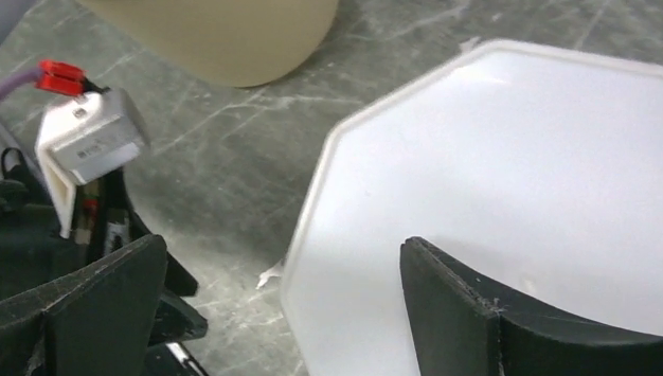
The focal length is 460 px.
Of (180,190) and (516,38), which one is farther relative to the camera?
(180,190)

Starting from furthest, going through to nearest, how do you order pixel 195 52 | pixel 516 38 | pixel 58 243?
pixel 516 38, pixel 195 52, pixel 58 243

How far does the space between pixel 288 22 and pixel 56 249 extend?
26.7 cm

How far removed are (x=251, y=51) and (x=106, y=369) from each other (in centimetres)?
35.1

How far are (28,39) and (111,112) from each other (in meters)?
0.512

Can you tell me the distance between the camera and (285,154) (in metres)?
0.480

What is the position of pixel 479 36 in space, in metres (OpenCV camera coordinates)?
(0.142, -0.147, 0.455)

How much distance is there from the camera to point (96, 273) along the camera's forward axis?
0.339ft

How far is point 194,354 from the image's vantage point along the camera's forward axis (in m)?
0.468

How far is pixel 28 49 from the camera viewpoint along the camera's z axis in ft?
1.933

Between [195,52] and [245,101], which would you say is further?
[245,101]

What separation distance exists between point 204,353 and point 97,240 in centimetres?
25.2

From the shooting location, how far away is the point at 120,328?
110 millimetres

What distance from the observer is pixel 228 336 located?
46.3 cm

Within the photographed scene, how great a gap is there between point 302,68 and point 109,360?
1.390 ft

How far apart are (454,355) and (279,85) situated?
0.430m

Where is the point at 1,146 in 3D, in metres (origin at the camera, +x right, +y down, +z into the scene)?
(-0.431, -0.054, 0.567)

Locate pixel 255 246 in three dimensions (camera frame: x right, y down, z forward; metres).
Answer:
(-0.079, 0.060, 0.472)

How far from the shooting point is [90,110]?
0.708 feet

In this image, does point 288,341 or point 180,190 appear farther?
point 180,190

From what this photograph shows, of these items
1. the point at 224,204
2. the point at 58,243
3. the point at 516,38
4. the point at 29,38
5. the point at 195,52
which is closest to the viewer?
the point at 58,243

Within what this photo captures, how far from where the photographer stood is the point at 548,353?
6.4 cm

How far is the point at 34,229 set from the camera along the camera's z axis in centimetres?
24.8
